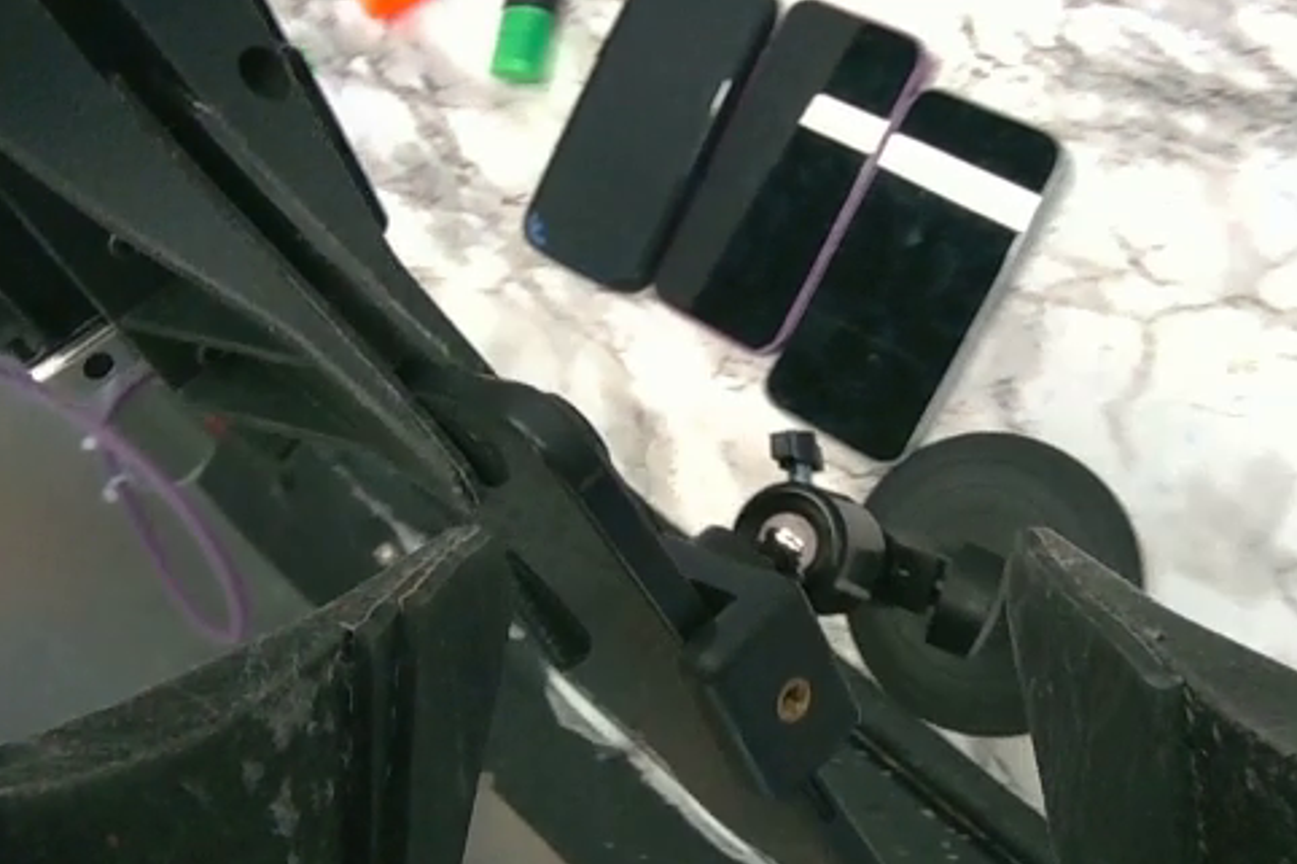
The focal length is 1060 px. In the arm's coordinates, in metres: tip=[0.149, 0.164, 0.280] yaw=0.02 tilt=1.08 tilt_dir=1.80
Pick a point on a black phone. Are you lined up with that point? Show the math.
Black phone: pixel (682, 49)
Going straight down, the gripper lands at: (933, 566)
Error right in the image ≈ -0.147 m
Error up in the image ≈ 0.236 m
Image right, in the arm's axes = (cos(yaw), sin(yaw)) = (cos(0.02), sin(0.02)) = (1.000, 0.020)
Image up, in the arm's axes = (-sin(yaw), cos(yaw)) = (-0.020, 1.000)
Move = error right · image right + error up · image up = -0.147 · (1.000, 0.020) + 0.236 · (-0.020, 1.000) = (-0.152, 0.233) m
Goal = tip + move = (0.149, 0.164) + (-0.152, 0.233) = (-0.003, 0.397) m
Length of the move = √((-0.152)² + 0.233²) = 0.278 m
Lined up (within 0.02 m)? 0.278 ≥ 0.02, so no
